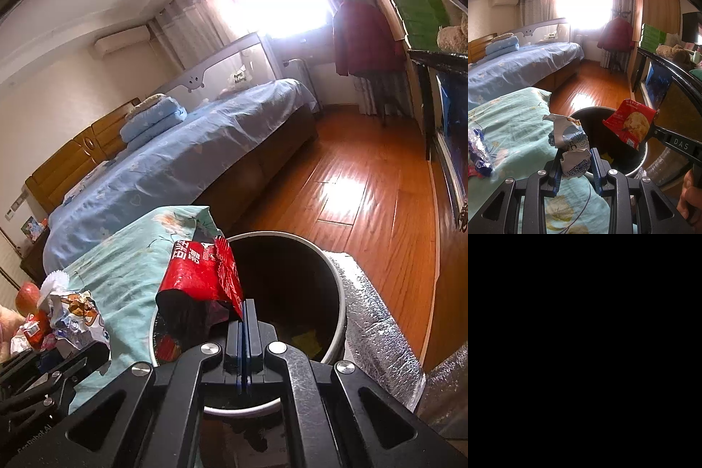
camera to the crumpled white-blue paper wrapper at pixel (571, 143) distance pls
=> 95 millimeters
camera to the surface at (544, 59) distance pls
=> 748 millimeters
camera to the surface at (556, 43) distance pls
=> 1224 millimeters
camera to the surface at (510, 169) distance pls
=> 131 millimeters
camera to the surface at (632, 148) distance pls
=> 280 millimeters
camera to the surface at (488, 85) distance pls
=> 366 millimeters
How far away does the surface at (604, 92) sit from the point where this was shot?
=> 1328 millimeters
